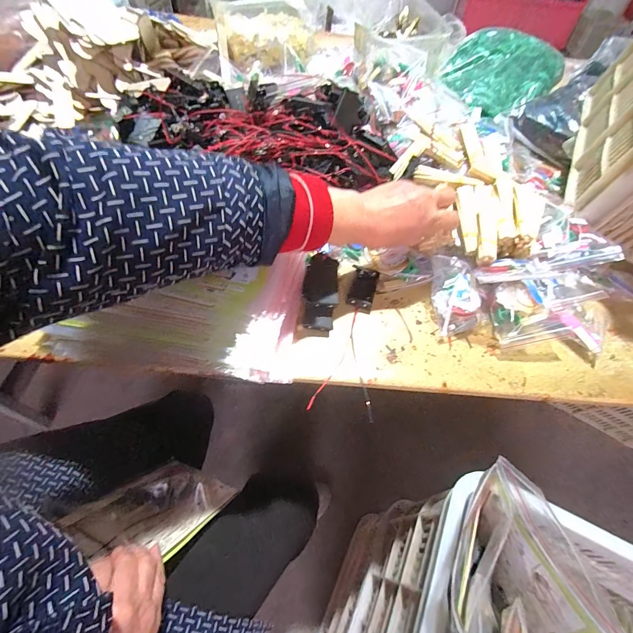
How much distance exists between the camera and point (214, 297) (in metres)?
0.318

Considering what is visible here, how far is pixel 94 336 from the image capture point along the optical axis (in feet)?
1.091

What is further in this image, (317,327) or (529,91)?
(529,91)

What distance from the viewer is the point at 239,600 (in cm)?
40.0

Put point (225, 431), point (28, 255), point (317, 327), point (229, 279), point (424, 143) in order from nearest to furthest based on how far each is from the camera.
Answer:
point (28, 255) → point (229, 279) → point (317, 327) → point (424, 143) → point (225, 431)

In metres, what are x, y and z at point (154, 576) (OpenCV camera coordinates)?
(-0.157, 0.253, 0.317)

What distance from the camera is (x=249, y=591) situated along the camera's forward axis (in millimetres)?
409

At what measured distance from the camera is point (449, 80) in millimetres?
731

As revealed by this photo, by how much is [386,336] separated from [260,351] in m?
0.153

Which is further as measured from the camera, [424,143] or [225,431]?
[225,431]

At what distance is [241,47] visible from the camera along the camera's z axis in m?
0.705

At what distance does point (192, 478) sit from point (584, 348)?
553mm

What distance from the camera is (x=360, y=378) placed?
14.10 inches

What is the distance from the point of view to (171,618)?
0.355 metres

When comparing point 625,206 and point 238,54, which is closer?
point 625,206

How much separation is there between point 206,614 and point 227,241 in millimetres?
415

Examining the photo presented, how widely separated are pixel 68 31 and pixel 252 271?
0.587m

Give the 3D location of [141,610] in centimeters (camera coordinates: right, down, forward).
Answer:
(-15.3, 25.6, 28.5)

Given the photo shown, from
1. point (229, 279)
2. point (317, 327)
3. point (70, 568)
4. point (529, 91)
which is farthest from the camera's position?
point (529, 91)

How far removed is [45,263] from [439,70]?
0.884 metres

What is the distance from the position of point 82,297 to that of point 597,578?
67.3cm

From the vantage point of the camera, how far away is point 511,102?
69.1 cm

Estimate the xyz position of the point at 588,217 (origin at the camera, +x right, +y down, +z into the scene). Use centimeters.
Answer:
(37.2, -13.6, 44.6)
